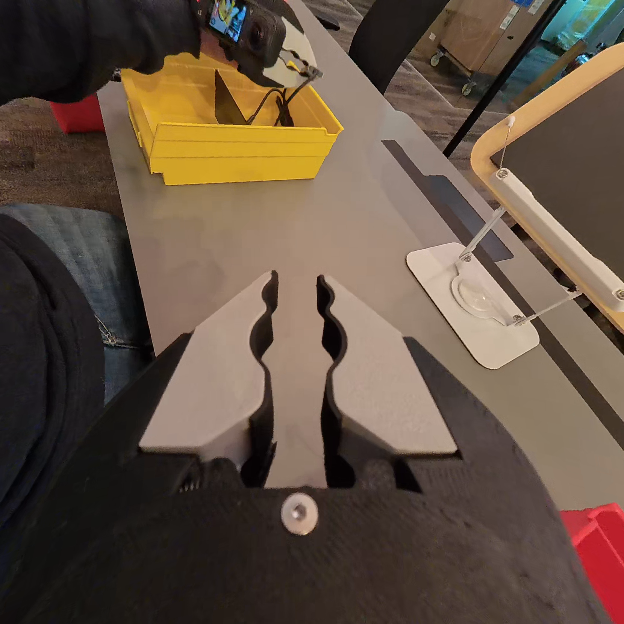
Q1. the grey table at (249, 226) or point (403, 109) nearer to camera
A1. The grey table at (249, 226).

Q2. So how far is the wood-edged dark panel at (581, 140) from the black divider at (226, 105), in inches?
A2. Roughly 20.1 in.

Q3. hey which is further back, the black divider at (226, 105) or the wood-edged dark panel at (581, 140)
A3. The black divider.

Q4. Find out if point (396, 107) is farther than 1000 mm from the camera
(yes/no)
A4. Yes.

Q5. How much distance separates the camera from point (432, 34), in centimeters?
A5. Roughly 348.7 cm.

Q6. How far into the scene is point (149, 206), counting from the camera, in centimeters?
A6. Roughly 41.0 cm.

